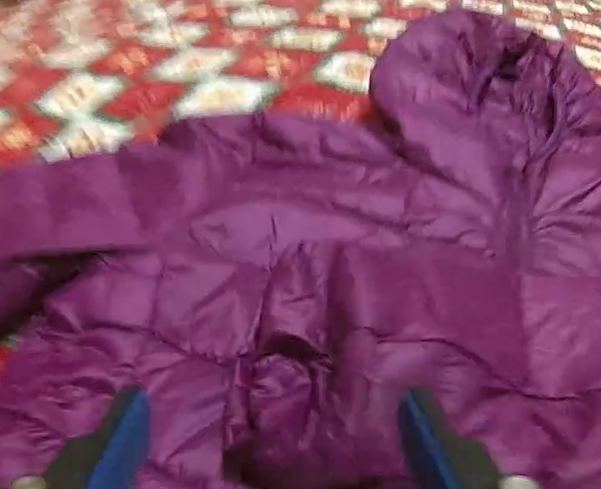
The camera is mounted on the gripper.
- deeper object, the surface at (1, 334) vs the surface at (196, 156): The surface at (196, 156).
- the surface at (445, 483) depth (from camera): 8 centimetres.
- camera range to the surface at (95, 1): 84 centimetres.
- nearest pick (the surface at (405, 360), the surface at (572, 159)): The surface at (405, 360).
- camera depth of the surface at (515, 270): 25 centimetres.
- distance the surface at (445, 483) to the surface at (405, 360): 13 centimetres.
